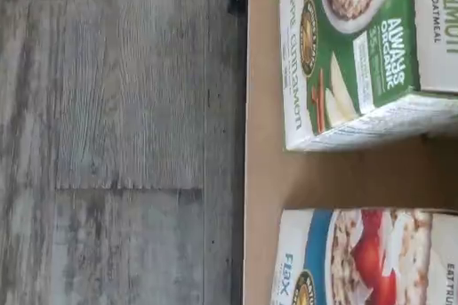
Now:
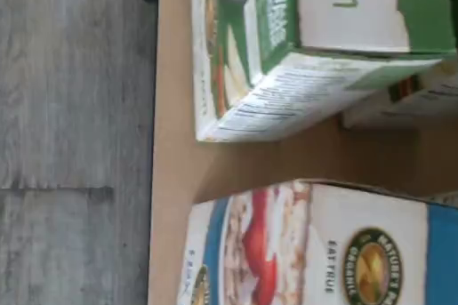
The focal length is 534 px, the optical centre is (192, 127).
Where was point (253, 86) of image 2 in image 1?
[361, 115]
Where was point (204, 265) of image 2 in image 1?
[305, 270]
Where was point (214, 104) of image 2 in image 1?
[311, 121]
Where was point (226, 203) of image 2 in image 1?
[329, 216]
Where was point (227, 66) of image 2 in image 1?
[329, 90]
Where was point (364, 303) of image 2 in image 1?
out of view
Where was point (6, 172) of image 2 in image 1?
[106, 173]
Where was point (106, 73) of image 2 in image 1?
[192, 81]
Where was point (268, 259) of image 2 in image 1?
[385, 274]
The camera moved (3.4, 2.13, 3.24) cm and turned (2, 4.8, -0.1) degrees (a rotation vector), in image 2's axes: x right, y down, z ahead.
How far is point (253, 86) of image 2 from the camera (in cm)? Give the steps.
In image 1: (361, 115)
Lens distortion: small
Without the rotation = (361, 115) rotated by (-2, -4.8, 0.1) degrees = (313, 134)
Disparity in x = 313 - 253 = 60 px
Pixels from centre = 313 - 192 = 121 px
Depth = (focal length * move right - pixels from centre * move ahead) / disparity = (534 * 3.4 - 121 * 3.24) / 60 = (1815.6 - 392.04) / 60 = 1423.56 / 60 = 23.7 cm
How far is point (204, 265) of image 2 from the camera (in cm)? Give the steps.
In image 1: (305, 270)
Lens distortion: small
Without the rotation = (305, 270) rotated by (-2, -4.8, 0.1) degrees = (260, 288)
Disparity in x = 260 - 204 = 56 px
Pixels from centre = 260 - 192 = 68 px
Depth = (focal length * move right - pixels from centre * move ahead) / disparity = (534 * 3.4 - 68 * 3.24) / 56 = (1815.6 - 220.32) / 56 = 1595.28 / 56 = 28.5 cm
